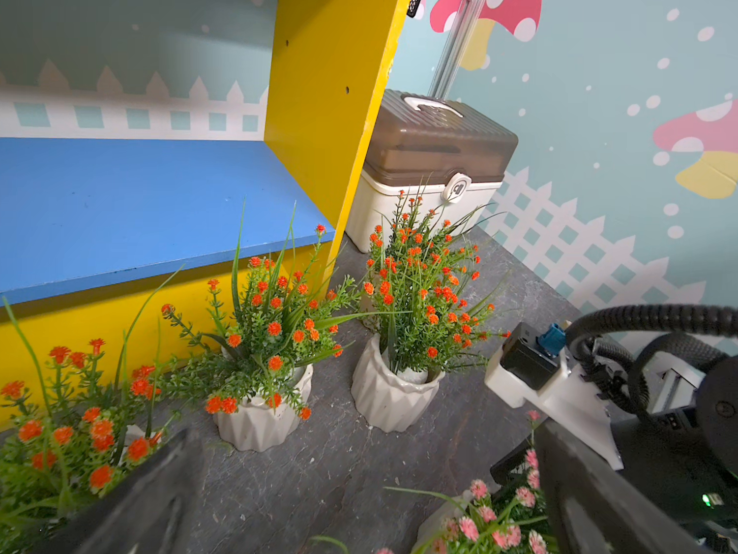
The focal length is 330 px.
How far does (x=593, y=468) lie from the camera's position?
0.237 ft

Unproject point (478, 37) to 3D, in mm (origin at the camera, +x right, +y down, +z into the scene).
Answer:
(257, -526, 749)

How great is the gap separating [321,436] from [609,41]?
76.3 centimetres

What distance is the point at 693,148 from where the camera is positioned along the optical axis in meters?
0.527

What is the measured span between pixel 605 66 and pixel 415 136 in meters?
0.416

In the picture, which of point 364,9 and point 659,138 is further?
point 659,138

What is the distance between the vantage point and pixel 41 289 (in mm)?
219

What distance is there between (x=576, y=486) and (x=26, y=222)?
359mm

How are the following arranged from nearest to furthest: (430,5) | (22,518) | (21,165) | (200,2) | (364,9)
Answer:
1. (22,518)
2. (364,9)
3. (21,165)
4. (200,2)
5. (430,5)

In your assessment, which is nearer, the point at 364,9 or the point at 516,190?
the point at 364,9

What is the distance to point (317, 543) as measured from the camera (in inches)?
11.36

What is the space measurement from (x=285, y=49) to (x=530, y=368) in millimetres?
388

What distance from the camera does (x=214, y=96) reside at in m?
0.557

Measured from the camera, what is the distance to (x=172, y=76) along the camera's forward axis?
0.502m

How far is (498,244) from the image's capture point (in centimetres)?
76.4

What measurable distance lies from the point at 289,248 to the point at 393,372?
0.524 feet

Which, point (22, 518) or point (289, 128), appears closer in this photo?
point (22, 518)

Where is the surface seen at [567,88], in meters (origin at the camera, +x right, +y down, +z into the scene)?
(0.393, -0.350, 0.639)

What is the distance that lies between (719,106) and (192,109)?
839mm

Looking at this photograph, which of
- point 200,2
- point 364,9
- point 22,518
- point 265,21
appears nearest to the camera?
point 22,518

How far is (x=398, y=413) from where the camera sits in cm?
35.0

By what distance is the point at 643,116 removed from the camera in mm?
563

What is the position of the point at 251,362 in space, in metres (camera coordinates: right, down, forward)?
(-0.083, 0.057, 0.238)
